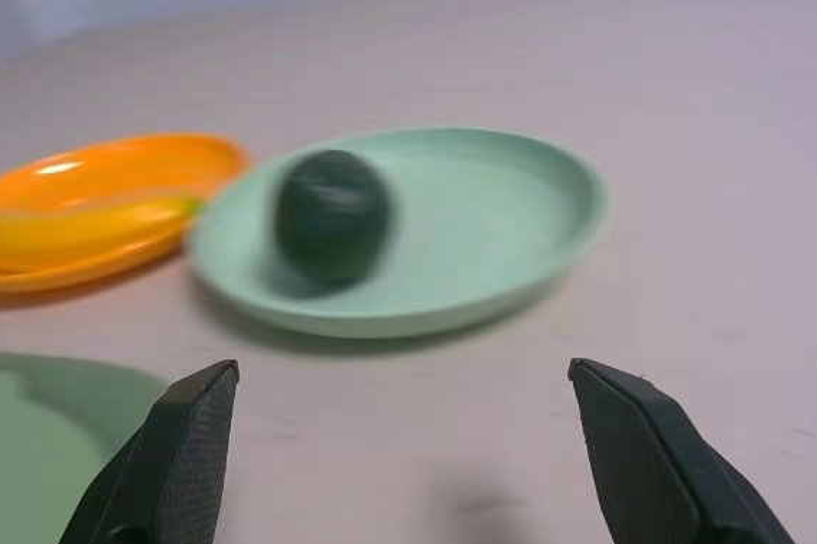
Along the image's horizontal, which way should someone push the banana to move it toward the avocado, right or left? -> Right
Which of the avocado or the banana could be slid right, as the camera sees it, without getting any closer to the other? -> The avocado
